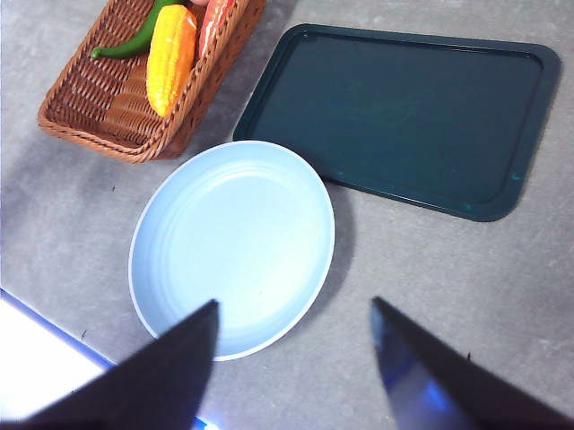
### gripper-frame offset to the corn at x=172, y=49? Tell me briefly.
Shift 12.6 centimeters left, 7.9 centimeters up and 34.9 centimeters forward.

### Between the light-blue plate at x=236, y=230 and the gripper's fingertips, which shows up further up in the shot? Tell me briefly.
In the shot, the light-blue plate at x=236, y=230 appears further up.

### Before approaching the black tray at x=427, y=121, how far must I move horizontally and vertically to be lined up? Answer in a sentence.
You point straight at the black tray at x=427, y=121 after moving 11.4 centimeters right and 2.0 centimeters up.

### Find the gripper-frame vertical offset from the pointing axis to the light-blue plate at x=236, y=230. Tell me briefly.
Move the gripper 8.0 centimeters down.

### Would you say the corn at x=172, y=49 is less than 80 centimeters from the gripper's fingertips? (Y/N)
Y.

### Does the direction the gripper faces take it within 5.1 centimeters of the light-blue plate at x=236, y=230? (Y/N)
N.

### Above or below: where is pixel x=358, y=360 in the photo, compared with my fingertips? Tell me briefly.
Pixel x=358, y=360 appears below the fingertips in the photo.

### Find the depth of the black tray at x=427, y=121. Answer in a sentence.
The black tray at x=427, y=121 has a depth from the camera of 34.8 centimeters.

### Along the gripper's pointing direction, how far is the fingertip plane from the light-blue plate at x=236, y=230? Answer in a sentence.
The approach-axis offset between the TCP and the light-blue plate at x=236, y=230 is 24.3 centimeters.

